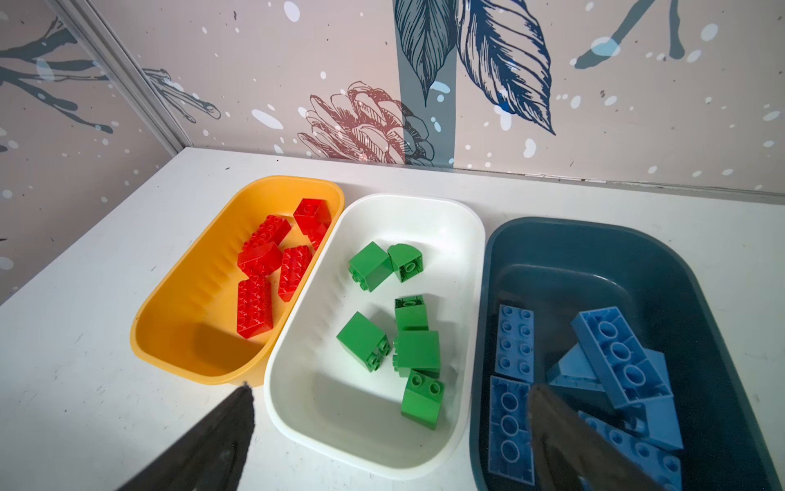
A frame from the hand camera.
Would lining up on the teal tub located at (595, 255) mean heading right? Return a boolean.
True

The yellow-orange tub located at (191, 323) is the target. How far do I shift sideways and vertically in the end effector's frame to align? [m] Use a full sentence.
The sideways and vertical offset from the gripper's axis to the yellow-orange tub located at (191, 323) is 0.235 m left and 0.142 m down.

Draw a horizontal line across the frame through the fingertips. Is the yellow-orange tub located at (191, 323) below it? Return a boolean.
False.

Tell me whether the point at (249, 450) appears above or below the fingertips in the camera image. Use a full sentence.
The point at (249, 450) appears below the fingertips in the camera image.

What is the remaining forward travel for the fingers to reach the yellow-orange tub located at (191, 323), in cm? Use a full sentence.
Along the tool axis, the yellow-orange tub located at (191, 323) sits beyond the tool tip by 19.3 cm.

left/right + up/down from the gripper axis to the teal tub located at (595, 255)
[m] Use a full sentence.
To center the teal tub located at (595, 255) on the tool axis, the gripper moves 0.214 m right and 0.053 m down.

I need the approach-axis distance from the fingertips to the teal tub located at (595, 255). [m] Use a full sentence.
Counting only the direction the gripper points, the teal tub located at (595, 255) is ahead of the jaw tips by 0.184 m.

